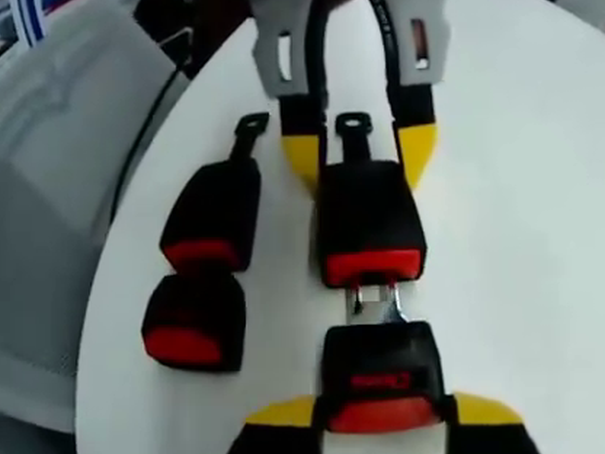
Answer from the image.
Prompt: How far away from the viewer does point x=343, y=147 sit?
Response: Maybe 213 millimetres.

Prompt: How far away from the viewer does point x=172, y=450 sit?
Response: Maybe 121 millimetres.

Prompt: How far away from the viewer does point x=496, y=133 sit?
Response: Maybe 214 millimetres.

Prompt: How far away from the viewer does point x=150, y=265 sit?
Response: Maybe 194 millimetres.

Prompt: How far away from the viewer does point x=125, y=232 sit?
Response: Maybe 219 millimetres.

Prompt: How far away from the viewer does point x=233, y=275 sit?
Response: Maybe 159 millimetres.

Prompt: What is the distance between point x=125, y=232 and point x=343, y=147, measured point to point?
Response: They're about 181 millimetres apart.

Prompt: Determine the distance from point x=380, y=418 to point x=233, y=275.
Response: That's roughly 100 millimetres.

